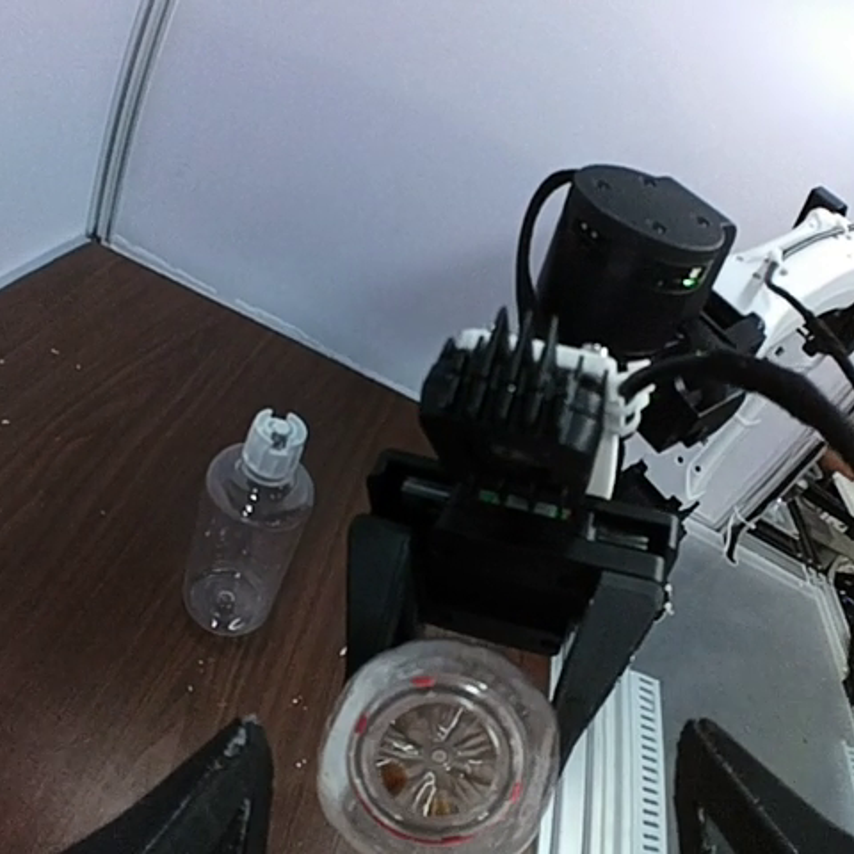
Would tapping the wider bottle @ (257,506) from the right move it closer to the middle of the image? no
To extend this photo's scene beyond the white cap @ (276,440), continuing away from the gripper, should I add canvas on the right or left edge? left
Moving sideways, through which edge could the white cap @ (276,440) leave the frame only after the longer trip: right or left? right
